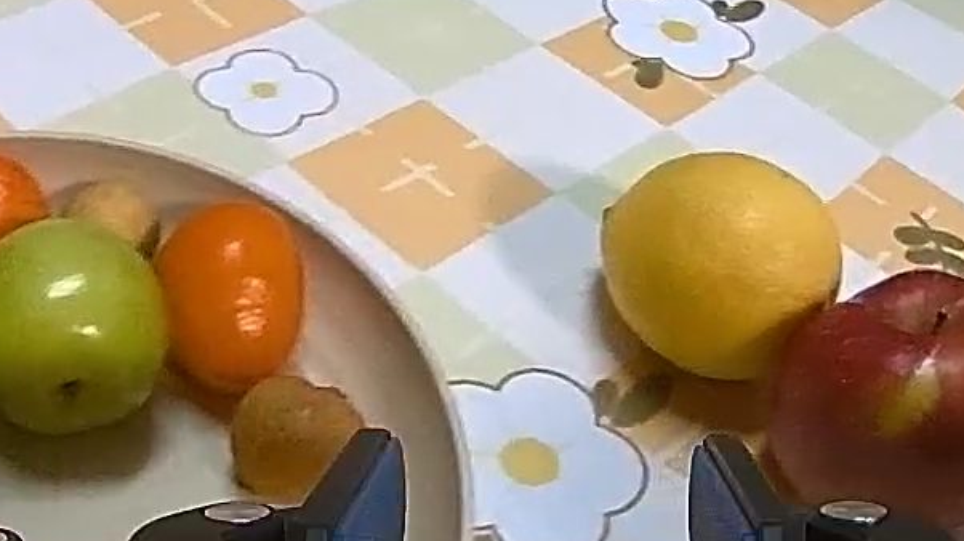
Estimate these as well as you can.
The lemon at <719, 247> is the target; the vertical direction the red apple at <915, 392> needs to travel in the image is up.
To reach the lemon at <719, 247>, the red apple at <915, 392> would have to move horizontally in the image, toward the left.
